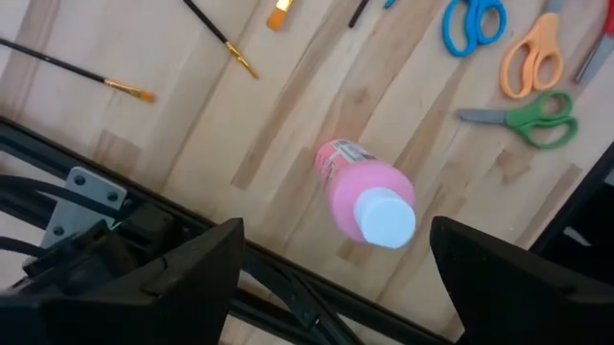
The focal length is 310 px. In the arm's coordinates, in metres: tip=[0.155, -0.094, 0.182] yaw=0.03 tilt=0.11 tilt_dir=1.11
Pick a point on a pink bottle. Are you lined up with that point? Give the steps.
Pink bottle: at (369, 188)
Spot straight below the gripper: (310, 144)
Error right in the image ≈ 0.024 m
Error up in the image ≈ -0.003 m
Image right, in the arm's axes = (cos(yaw), sin(yaw)) = (cos(0.03), sin(0.03)) = (1.000, 0.030)
Image up, in the arm's axes = (-sin(yaw), cos(yaw)) = (-0.030, 1.000)
Move = error right × image right + error up × image up = 0.024 × (1.000, 0.030) + (-0.003) × (-0.030, 1.000) = (0.024, -0.002) m
Target = tip + move = (0.155, -0.094) + (0.024, -0.002) = (0.179, -0.096) m
Length of the move = √(0.024² + (-0.002)²) = 0.024 m
Lined up (within 0.02 m)? 0.024 ≥ 0.02, so no
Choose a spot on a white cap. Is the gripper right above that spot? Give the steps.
White cap: at (385, 216)
Spot straight below the gripper: (310, 144)
Error right in the image ≈ 0.027 m
Error up in the image ≈ -0.011 m
Image right, in the arm's axes = (cos(yaw), sin(yaw)) = (cos(0.03), sin(0.03)) = (1.000, 0.030)
Image up, in the arm's axes = (-sin(yaw), cos(yaw)) = (-0.030, 1.000)
Move = error right × image right + error up × image up = 0.027 × (1.000, 0.030) + (-0.011) × (-0.030, 1.000) = (0.027, -0.010) m
Target = tip + move = (0.155, -0.094) + (0.027, -0.010) = (0.182, -0.104) m
Length of the move = √(0.027² + (-0.010)²) = 0.029 m
Lined up (within 0.02 m)? 0.029 ≥ 0.02, so no
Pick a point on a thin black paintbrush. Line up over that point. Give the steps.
Thin black paintbrush: at (132, 91)
Spot straight below the gripper: (310, 144)
Error right in the image ≈ -0.162 m
Error up in the image ≈ 0.051 m
Image right, in the arm's axes = (cos(yaw), sin(yaw)) = (cos(0.03), sin(0.03)) = (1.000, 0.030)
Image up, in the arm's axes = (-sin(yaw), cos(yaw)) = (-0.030, 1.000)
Move = error right × image right + error up × image up = -0.162 × (1.000, 0.030) + 0.051 × (-0.030, 1.000) = (-0.164, 0.046) m
Target = tip + move = (0.155, -0.094) + (-0.164, 0.046) = (-0.009, -0.048) m
Length of the move = √((-0.164)² + 0.046²) = 0.170 m
Lined up before the move (within 0.02 m)? 0.170 ≥ 0.02, so no
